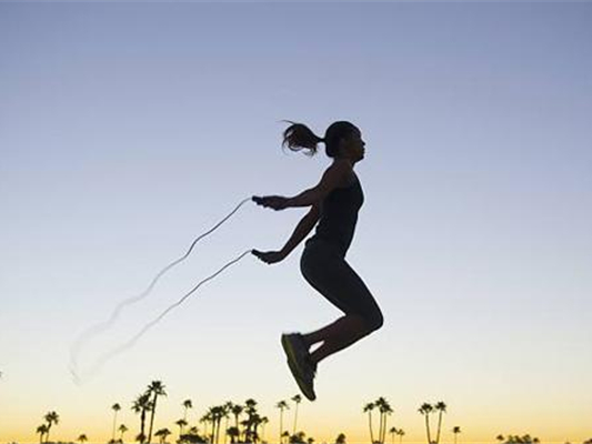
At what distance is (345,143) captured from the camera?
6385mm

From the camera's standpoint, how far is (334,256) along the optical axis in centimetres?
601

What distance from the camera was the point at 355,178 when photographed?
627 centimetres

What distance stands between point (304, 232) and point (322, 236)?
19.3 inches

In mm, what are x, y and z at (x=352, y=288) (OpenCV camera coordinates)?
(418, 488, 5923)

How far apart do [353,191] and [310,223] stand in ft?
1.81

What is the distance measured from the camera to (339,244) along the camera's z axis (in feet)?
20.0

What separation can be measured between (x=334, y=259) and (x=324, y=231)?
26cm

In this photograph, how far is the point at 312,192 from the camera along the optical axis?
19.8 feet

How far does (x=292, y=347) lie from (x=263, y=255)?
848 millimetres

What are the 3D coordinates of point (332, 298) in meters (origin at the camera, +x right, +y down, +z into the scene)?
(0.28, 0.57, 6.06)

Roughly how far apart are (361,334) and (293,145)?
5.39ft

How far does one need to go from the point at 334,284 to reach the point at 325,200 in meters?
0.67

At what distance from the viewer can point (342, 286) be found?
593 cm

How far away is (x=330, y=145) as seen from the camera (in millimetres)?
6461

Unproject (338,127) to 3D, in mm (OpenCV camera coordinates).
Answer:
(340, -765, 6460)

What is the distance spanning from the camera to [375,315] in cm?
599

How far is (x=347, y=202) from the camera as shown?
6.13m
